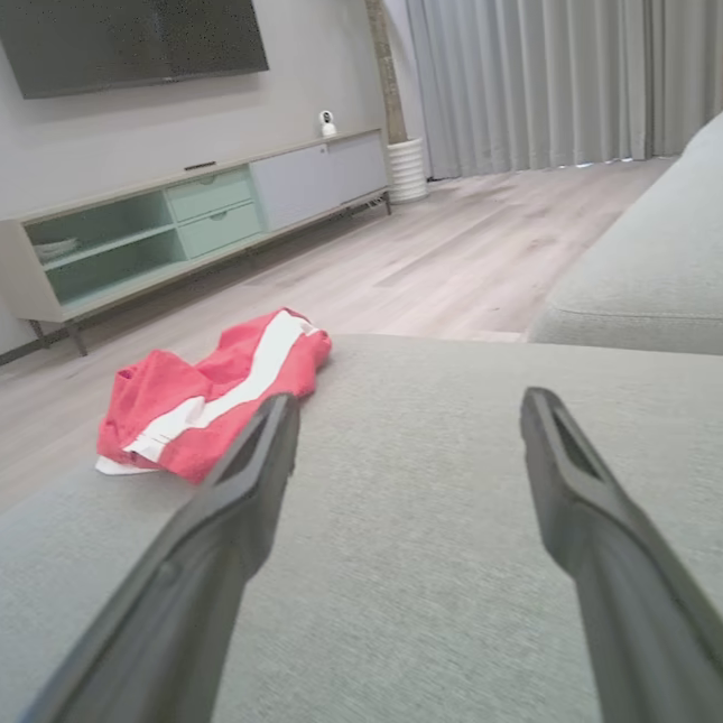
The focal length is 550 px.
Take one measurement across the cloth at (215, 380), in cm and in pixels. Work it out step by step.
True size ≈ 21.1 cm
Opposite edges: (103, 472), (298, 314)
Apparent size = sqrt((298 - 103)^2 + (472 - 314)^2) = 251 px
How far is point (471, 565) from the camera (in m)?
0.25
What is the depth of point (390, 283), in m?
2.02
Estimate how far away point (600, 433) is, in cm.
31.8
